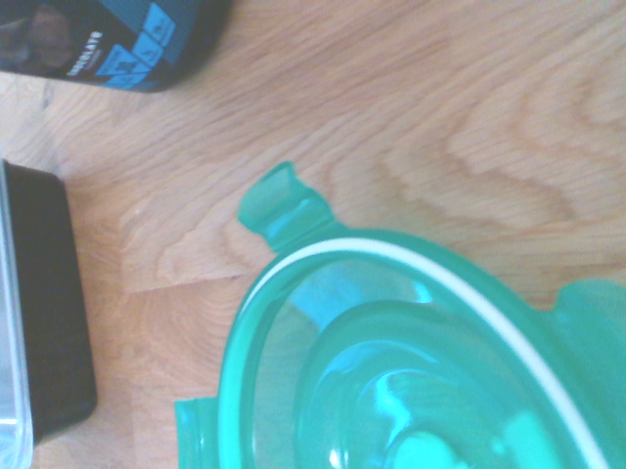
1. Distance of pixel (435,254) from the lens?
17.5 centimetres
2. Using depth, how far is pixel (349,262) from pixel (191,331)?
12.0 centimetres
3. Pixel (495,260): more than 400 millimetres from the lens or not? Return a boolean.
False
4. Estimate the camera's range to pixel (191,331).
28.5 centimetres
